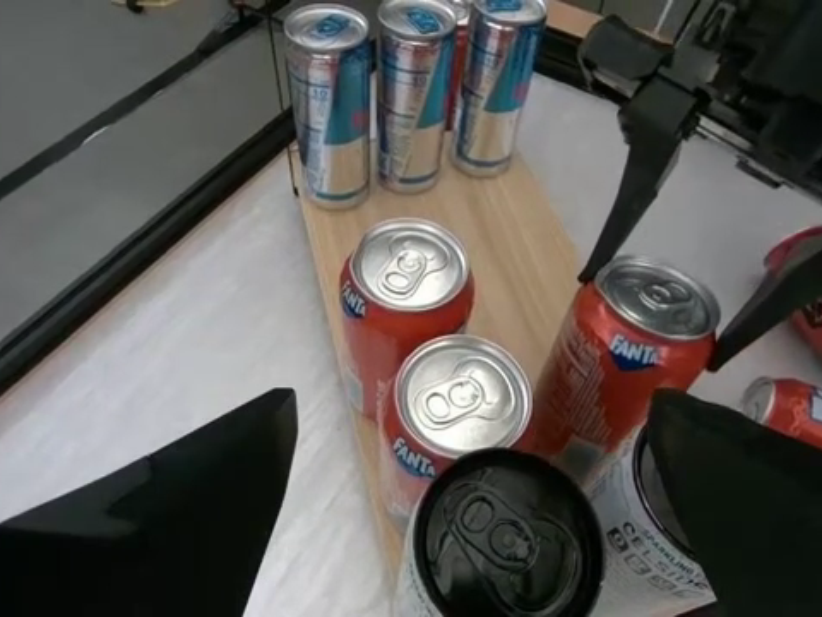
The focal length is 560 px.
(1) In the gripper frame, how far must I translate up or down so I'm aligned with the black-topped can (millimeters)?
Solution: 57 mm down
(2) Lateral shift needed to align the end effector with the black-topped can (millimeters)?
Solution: 14 mm to the right
